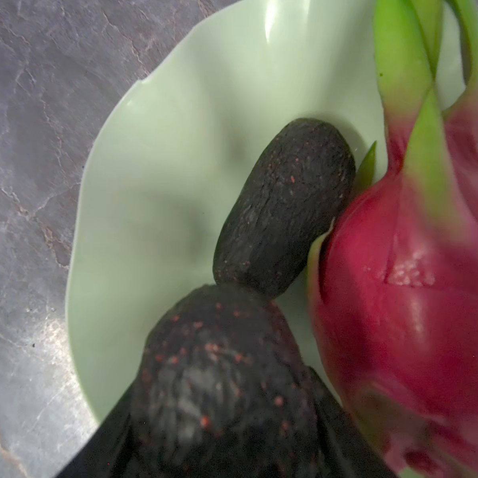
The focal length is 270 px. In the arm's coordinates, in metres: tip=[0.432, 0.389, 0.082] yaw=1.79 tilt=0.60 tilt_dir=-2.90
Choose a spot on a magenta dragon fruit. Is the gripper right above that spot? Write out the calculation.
Magenta dragon fruit: pixel (456, 289)
Where the gripper would land: (221, 383)
Offset right in the picture ~ 0.067 m
Offset up in the picture ~ 0.032 m
Picture right, in the arm's axes = (cos(yaw), sin(yaw)) = (cos(1.79), sin(1.79)) = (-0.217, 0.976)
Picture up, in the arm's axes = (-sin(yaw), cos(yaw)) = (-0.976, -0.217)
Move = offset right * picture right + offset up * picture up = 0.067 * (-0.217, 0.976) + 0.032 * (-0.976, -0.217) = (-0.046, 0.058) m
New position = tip + move = (0.432, 0.389) + (-0.046, 0.058) = (0.386, 0.447) m
Length of the move = sqrt((-0.046)**2 + 0.058**2) = 0.074 m
Lined up (within 0.02 m)? 0.074 >= 0.02, so no
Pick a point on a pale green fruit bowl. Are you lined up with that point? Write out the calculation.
Pale green fruit bowl: pixel (275, 62)
Where the gripper would land: (221, 383)
Offset right in the picture ~ 0.025 m
Offset up in the picture ~ 0.128 m
Picture right, in the arm's axes = (cos(yaw), sin(yaw)) = (cos(1.79), sin(1.79)) = (-0.217, 0.976)
Picture up, in the arm's axes = (-sin(yaw), cos(yaw)) = (-0.976, -0.217)
Move = offset right * picture right + offset up * picture up = 0.025 * (-0.217, 0.976) + 0.128 * (-0.976, -0.217) = (-0.130, -0.003) m
New position = tip + move = (0.432, 0.389) + (-0.130, -0.003) = (0.302, 0.386) m
Length of the move = sqrt((-0.130)**2 + (-0.003)**2) = 0.130 m
Lined up (within 0.02 m)? 0.130 >= 0.02, so no
